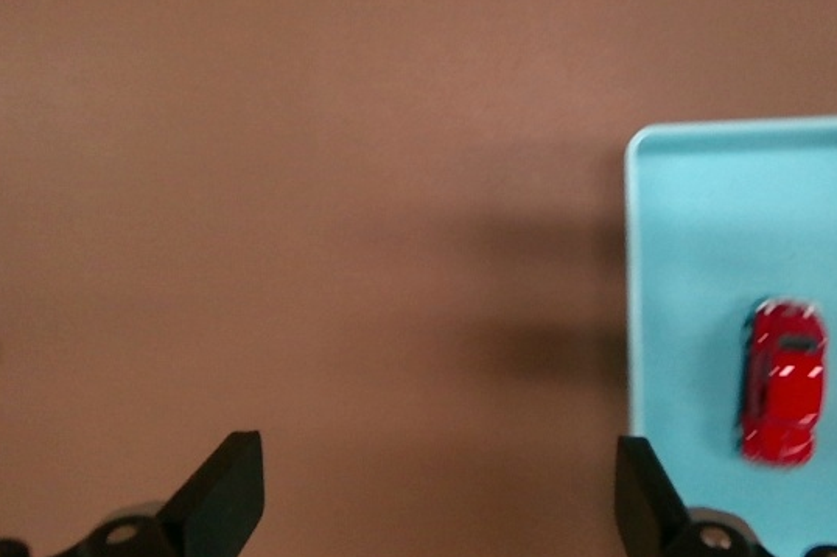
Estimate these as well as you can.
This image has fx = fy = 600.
The object referred to as the red beetle toy at 786,343 is roughly 0.105 metres long.
The red beetle toy at 786,343 is at a depth of 0.371 metres.
